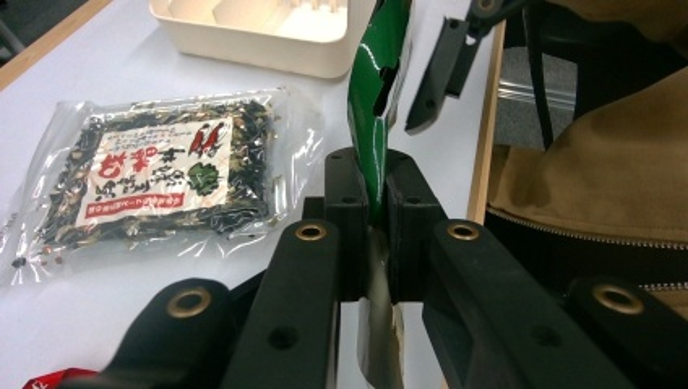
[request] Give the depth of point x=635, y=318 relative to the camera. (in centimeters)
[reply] 6 cm.
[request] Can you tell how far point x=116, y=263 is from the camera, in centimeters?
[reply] 27 cm.
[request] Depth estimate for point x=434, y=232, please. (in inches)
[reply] 3 in.
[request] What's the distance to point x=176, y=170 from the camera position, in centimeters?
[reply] 29 cm.
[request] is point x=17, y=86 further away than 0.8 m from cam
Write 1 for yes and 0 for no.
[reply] 0
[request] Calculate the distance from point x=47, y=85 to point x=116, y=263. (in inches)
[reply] 10 in.
